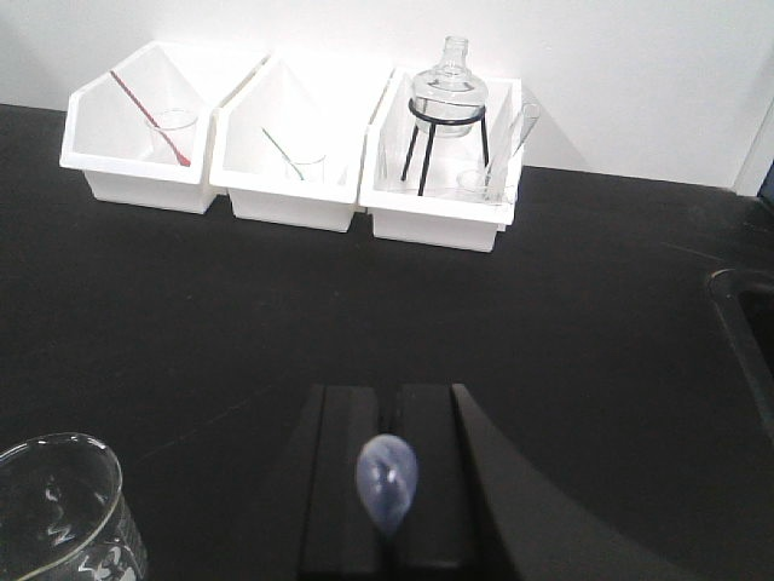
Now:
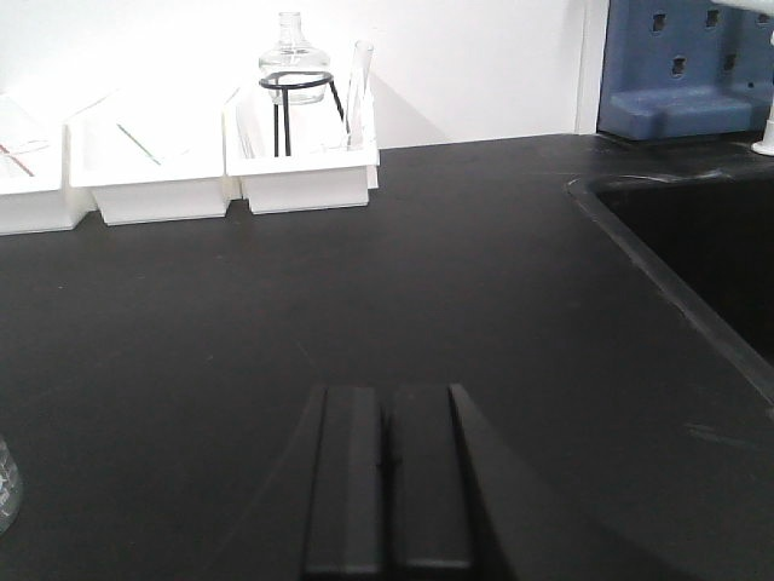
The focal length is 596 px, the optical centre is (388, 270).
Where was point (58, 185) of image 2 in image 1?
[198, 180]
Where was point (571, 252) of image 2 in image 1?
[697, 386]
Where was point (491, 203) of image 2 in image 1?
[621, 285]
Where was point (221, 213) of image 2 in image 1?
[344, 229]
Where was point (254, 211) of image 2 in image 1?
[376, 234]
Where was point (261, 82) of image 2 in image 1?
[410, 105]
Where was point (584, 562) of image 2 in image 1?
on the gripper
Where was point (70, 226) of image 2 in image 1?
[202, 211]
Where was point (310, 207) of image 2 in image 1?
[431, 243]
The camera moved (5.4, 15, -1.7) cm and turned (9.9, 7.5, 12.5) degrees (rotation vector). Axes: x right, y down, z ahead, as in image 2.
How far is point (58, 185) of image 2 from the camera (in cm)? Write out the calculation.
Same point in image 1: (198, 180)
Lens distortion: small
Without the rotation = (198, 180) rotated by (-9.9, -7.5, -12.5) degrees = (105, 335)
Parallax in y = 335 - 185 = 150 px
Pixels from centre = 335 - 270 = 65 px
Depth = (focal length × move down - pixels from centre × move ahead) / parallax = (596 × 15 - 65 × (-1.7)) / 150 = (8940 - (-110.5)) / 150 = 9050.5 / 150 = 60.3 cm
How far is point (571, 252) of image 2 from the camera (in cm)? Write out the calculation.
Same point in image 1: (697, 386)
Lens distortion: small
Without the rotation = (697, 386) rotated by (-9.9, -7.5, -12.5) degrees = (642, 425)
Parallax in y = 425 - 252 = 173 px
Pixels from centre = 425 - 270 = 155 px
Depth = (focal length × move down - pixels from centre × move ahead) / parallax = (596 × 15 - 155 × (-1.7)) / 173 = (8940 - (-263.5)) / 173 = 9203.5 / 173 = 53.2 cm
